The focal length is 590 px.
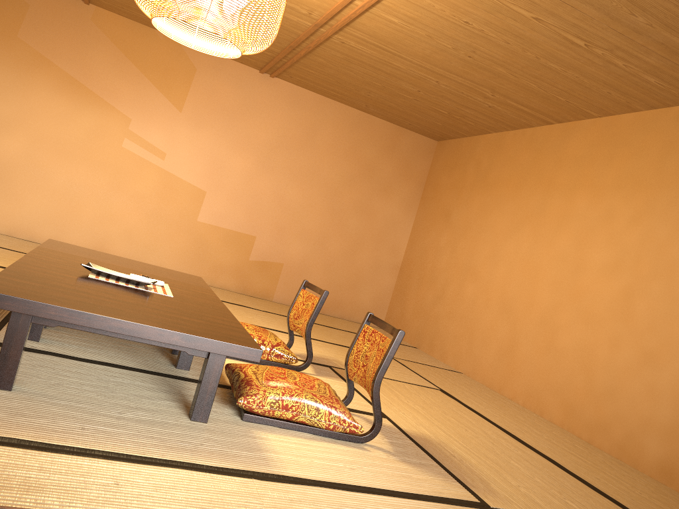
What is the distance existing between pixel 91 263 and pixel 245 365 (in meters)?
0.94

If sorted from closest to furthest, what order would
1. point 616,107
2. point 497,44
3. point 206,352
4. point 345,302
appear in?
point 206,352, point 497,44, point 616,107, point 345,302

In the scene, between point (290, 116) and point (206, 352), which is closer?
point (206, 352)

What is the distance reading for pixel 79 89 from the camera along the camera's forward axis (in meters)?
6.04

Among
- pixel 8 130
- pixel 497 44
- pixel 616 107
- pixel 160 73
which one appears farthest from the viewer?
pixel 160 73

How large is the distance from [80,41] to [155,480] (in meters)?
5.56

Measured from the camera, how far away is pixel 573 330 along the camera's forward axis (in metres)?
4.58

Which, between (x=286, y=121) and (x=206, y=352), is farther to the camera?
(x=286, y=121)

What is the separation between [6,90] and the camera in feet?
19.1

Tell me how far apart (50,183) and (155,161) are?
107 centimetres

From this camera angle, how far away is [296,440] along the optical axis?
8.05ft

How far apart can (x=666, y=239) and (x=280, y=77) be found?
14.4 feet

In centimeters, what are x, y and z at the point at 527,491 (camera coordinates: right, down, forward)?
(86, 103, 268)

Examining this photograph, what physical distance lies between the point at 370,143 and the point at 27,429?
5.88 m

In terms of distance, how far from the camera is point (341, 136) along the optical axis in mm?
7050

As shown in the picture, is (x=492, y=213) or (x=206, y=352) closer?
(x=206, y=352)

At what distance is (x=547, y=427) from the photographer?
432 cm

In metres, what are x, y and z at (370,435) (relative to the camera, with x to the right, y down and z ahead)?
(0.14, 0.77, 2.66)

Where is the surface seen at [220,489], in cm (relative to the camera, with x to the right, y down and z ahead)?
(-37, 69, 181)

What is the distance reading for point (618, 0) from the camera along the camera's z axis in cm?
312

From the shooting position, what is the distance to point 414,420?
3.36 m

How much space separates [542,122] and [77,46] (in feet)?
15.4

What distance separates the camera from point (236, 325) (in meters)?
2.65
